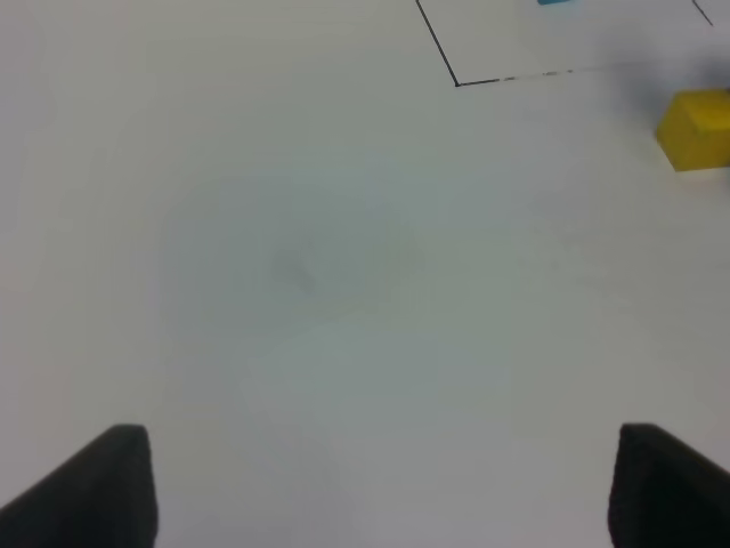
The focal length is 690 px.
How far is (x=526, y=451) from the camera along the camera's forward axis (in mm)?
339

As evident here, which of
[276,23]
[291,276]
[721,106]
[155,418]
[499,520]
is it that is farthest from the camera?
[276,23]

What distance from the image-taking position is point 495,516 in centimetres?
32.1

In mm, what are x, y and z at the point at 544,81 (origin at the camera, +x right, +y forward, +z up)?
(129, 499, 135)

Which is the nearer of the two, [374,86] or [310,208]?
[310,208]

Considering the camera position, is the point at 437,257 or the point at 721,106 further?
the point at 721,106

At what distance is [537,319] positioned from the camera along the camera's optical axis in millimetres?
383

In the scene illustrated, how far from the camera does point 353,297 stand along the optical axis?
39.3cm

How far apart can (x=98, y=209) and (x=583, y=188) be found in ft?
0.995

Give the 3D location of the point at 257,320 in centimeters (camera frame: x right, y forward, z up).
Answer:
(-5.9, 38.5, -2.8)

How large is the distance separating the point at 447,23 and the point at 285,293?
274 mm

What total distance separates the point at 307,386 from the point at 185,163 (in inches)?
7.22

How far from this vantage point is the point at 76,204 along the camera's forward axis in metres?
0.438

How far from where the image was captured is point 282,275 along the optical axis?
402 millimetres

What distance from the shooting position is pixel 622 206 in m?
0.430

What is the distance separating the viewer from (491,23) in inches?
21.31

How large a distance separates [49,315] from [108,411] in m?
0.074

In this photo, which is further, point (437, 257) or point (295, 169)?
point (295, 169)

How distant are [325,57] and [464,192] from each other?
16.3 cm

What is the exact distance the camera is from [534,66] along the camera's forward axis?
0.509m

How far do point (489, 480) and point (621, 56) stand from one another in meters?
0.342

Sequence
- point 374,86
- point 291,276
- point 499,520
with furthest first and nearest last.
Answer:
point 374,86 > point 291,276 > point 499,520

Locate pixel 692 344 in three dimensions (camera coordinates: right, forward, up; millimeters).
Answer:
(175, 373, -39)
